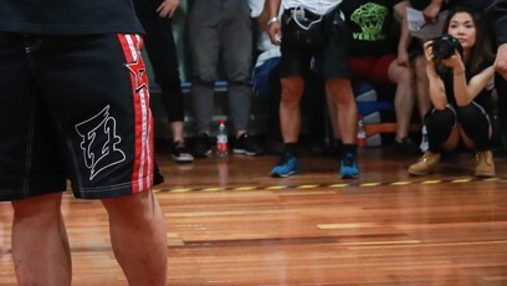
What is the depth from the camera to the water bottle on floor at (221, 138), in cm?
752.3
